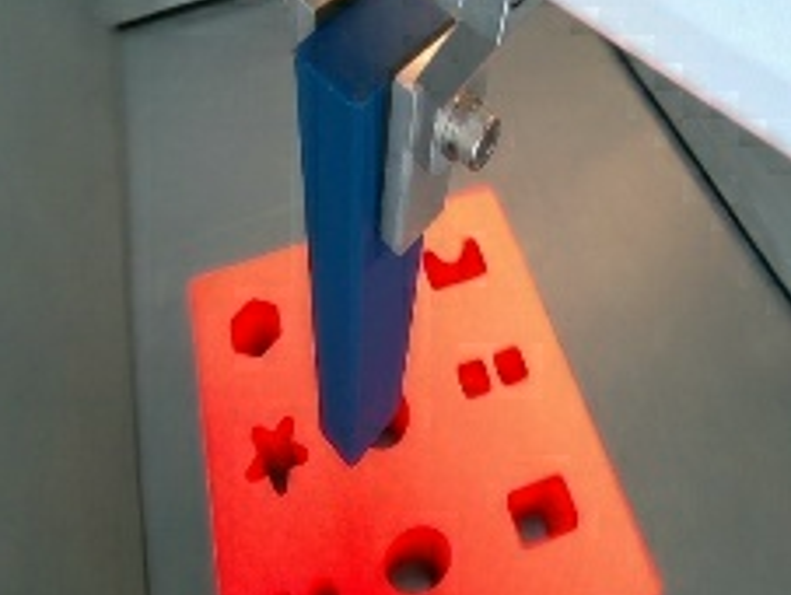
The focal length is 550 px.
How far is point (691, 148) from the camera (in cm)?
48.2
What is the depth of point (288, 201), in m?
0.485
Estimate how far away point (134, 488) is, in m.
0.371
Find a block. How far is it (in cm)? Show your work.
Position in the image: (488, 526)
Endpoints: (215, 524), (584, 401)
Size in pixels = √((584 − 215)² + (524 − 401)²) = 389 px
Physical size ≈ 22.8 cm
Depth = focal length × physical size / size in pixels = 550 × 22.8 / 389 = 32.2 cm
